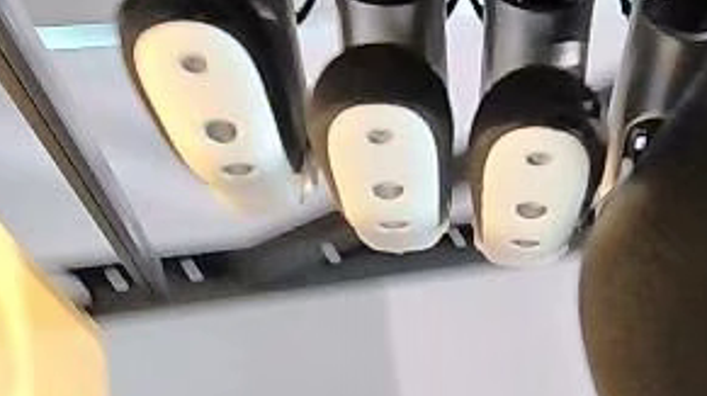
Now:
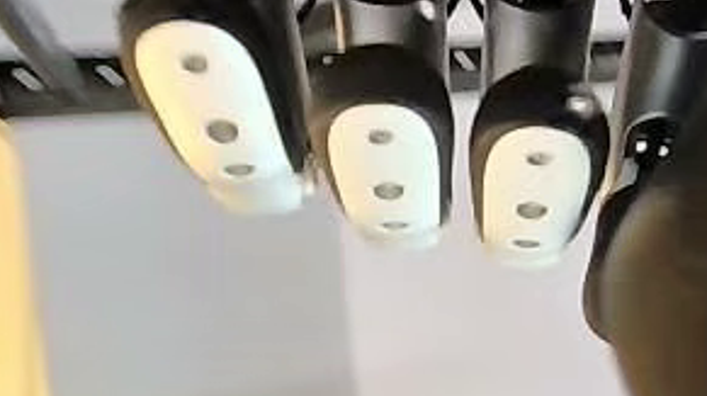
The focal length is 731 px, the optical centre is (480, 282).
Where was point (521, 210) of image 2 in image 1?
on the gripper
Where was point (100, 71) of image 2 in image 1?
[184, 267]
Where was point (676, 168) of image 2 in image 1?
on the gripper
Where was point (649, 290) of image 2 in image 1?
on the gripper
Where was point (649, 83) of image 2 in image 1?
on the gripper
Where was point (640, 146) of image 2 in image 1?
on the gripper
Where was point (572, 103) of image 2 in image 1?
on the gripper
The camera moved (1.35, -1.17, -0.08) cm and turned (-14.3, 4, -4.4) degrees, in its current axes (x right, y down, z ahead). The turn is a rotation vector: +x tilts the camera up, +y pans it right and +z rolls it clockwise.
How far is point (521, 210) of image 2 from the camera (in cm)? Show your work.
Same point in image 1: it moves with the camera, so can't triangulate
Depth by eye ≈ 10.0 cm
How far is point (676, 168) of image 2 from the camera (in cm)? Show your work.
Same point in image 1: it moves with the camera, so can't triangulate
Depth by eye ≈ 8.2 cm
